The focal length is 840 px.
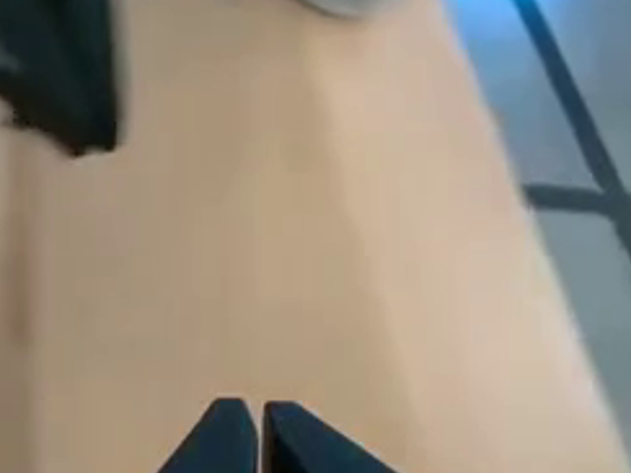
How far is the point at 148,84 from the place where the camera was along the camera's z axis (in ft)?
1.078

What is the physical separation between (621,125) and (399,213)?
1944mm

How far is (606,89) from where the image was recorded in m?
2.202

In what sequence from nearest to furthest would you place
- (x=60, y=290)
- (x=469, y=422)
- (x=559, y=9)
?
(x=60, y=290)
(x=469, y=422)
(x=559, y=9)

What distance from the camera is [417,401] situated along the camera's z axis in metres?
0.281

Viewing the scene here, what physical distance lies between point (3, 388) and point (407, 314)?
202 millimetres

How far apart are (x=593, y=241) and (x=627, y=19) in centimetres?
85.4

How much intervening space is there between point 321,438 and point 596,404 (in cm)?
23.6

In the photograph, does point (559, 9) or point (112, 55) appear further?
point (559, 9)

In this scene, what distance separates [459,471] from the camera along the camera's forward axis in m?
0.270

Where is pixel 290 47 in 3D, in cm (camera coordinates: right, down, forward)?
(-1.2, -8.0, 36.7)

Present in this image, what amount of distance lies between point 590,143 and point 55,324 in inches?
76.58

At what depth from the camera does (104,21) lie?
0.144m

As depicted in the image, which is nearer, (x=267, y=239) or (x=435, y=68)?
(x=267, y=239)

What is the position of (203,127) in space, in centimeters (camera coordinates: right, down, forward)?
(-4.4, -4.1, 32.3)

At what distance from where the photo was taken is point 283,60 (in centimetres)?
36.1

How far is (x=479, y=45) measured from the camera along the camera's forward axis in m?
2.154

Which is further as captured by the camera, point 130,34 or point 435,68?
point 435,68

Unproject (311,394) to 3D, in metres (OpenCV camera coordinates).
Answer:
(-0.002, 0.051, 0.269)

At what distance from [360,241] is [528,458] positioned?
9.4cm

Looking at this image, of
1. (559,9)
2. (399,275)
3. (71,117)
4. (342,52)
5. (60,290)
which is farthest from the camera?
(559,9)

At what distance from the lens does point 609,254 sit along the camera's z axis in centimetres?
184.0

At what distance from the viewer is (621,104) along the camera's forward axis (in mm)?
2183
